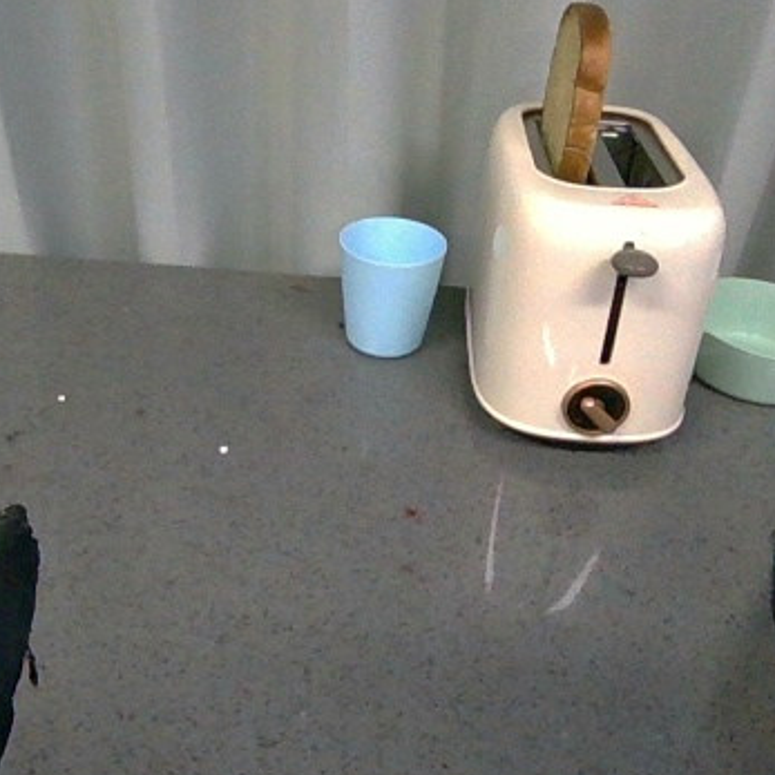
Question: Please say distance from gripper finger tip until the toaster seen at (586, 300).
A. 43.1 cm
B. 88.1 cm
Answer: A. 43.1 cm

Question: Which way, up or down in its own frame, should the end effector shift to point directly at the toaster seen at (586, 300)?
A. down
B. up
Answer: A. down

